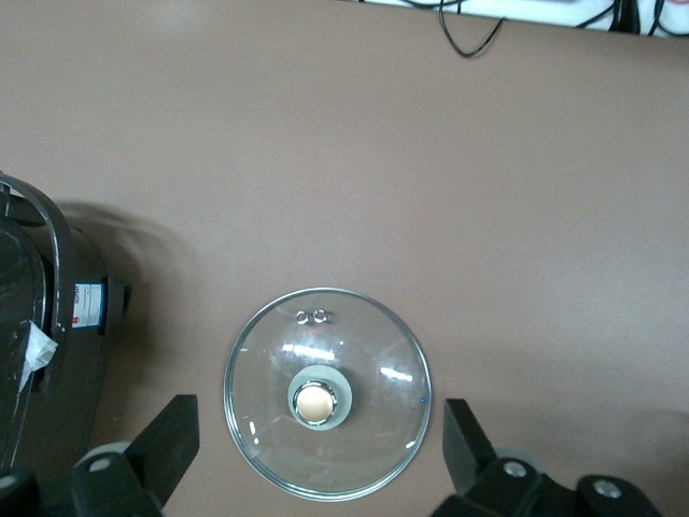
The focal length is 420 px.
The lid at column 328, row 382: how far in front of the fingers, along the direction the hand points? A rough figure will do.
approximately 279 mm

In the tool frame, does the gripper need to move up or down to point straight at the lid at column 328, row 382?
down

